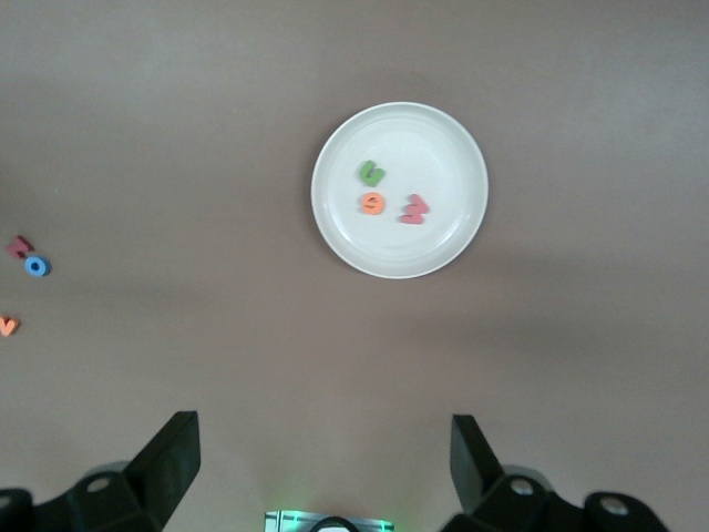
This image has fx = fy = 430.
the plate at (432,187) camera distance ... 19.6in
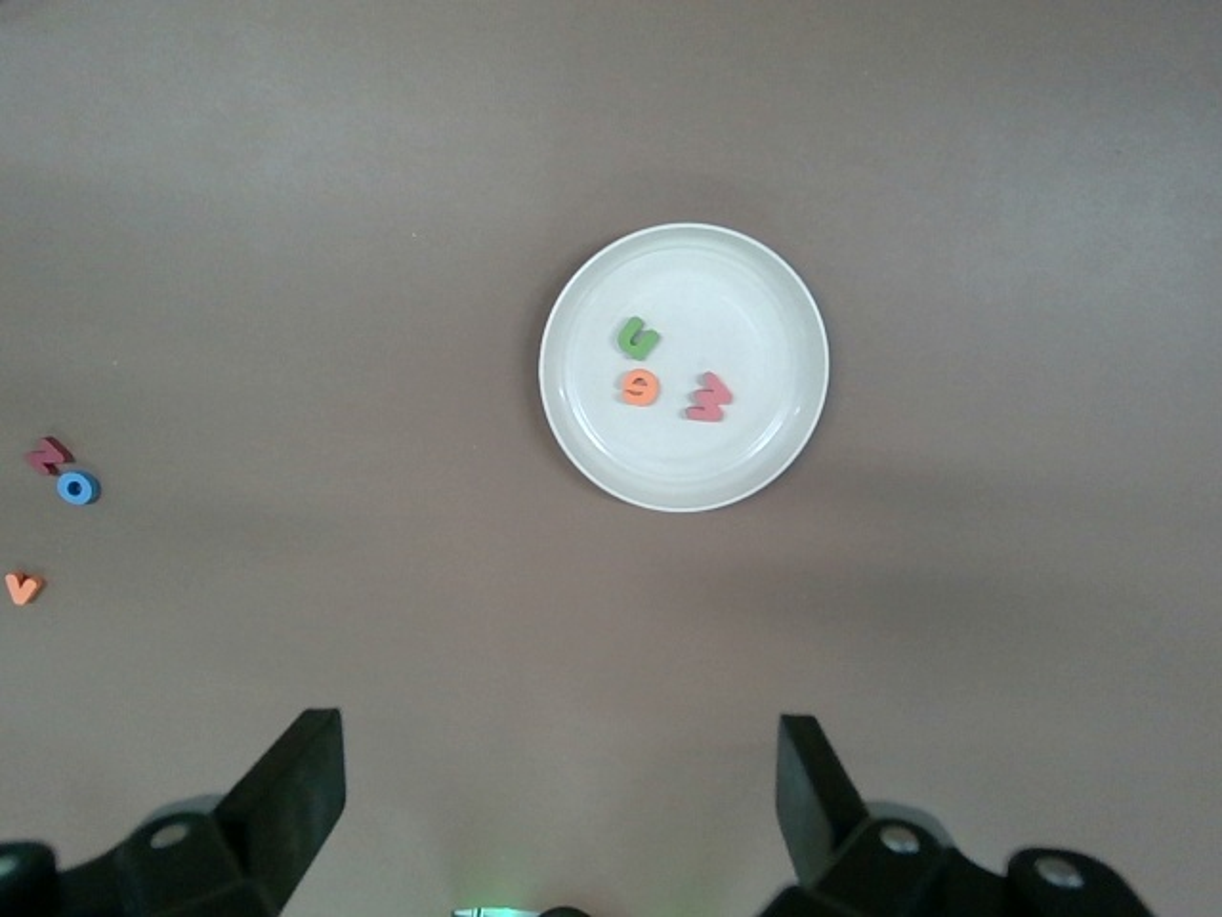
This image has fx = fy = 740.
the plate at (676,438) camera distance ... 21.1in
